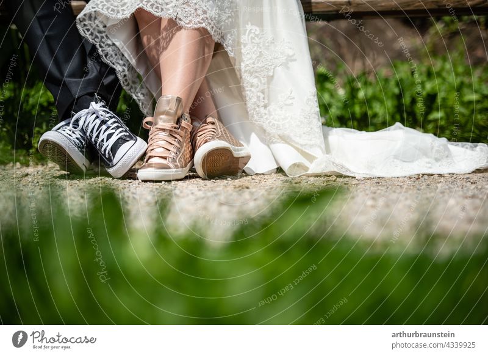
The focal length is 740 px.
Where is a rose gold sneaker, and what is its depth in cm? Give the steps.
Pixel: (167, 142)
Edge pixels: (162, 180), (172, 96)
Span in pixels = √((172 − 162)² + (180 − 96)²) = 85 px
Actual span ≈ 15.3 cm
Depth = focal length × actual span ÷ span in pixels = 740 × 15.3 ÷ 85 = 133.2 cm
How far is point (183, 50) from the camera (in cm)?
136.9
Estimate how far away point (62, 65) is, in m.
1.422
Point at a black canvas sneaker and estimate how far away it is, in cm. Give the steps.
Pixel: (109, 137)
Edge pixels: (85, 109), (133, 165)
Span in pixels = √((133 − 85)² + (165 − 109)²) = 74 px
Actual span ≈ 13.7 cm
Depth = focal length × actual span ÷ span in pixels = 740 × 13.7 ÷ 74 = 137.0 cm
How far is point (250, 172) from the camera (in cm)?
145.1
